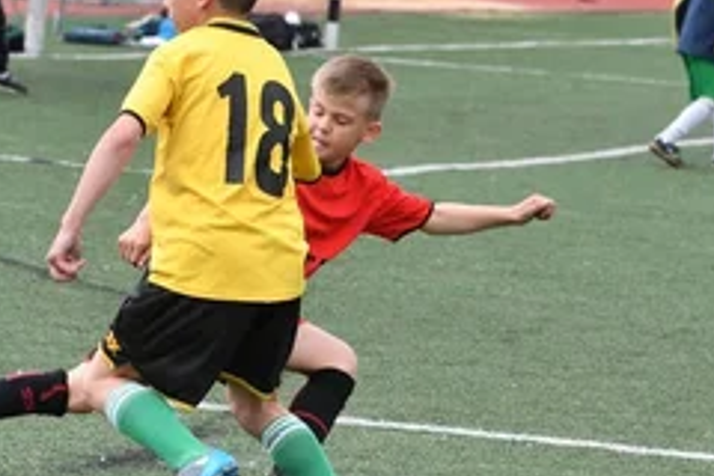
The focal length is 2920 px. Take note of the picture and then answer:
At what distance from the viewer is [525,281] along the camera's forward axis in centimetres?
1129

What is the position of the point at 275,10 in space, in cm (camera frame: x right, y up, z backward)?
(-73, 204, -2622)

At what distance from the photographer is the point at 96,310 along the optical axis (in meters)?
9.95

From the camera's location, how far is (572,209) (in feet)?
45.6

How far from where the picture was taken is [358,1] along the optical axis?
2997cm

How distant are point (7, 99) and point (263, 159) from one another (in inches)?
459

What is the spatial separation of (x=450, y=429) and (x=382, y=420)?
0.65 ft

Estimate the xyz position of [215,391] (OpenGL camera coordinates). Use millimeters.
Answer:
(-408, -443, -8446)

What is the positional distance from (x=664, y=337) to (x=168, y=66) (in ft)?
13.8

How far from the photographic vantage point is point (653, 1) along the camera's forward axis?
34.0m

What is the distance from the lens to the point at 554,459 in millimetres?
7803

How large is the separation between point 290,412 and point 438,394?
1.92m

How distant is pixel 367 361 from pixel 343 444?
4.58ft

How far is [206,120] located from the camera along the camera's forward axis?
623 centimetres

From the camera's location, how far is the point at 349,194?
6.91 meters

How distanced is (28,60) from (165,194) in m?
14.7

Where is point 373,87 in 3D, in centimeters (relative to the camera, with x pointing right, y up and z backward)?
(4, 35, -676)

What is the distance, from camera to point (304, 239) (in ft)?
21.6
